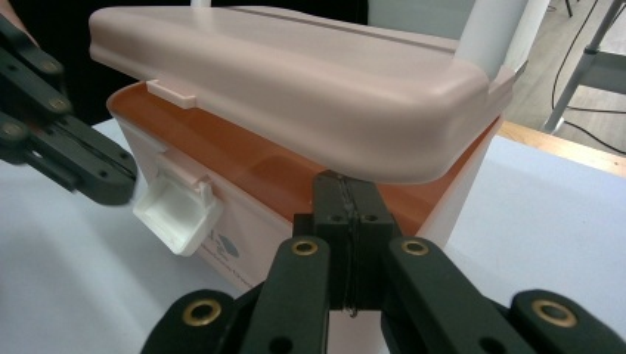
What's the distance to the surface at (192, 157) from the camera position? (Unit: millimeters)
158 mm.
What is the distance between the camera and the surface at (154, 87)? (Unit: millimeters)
128 mm.
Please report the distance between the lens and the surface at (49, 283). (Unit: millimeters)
250 mm.
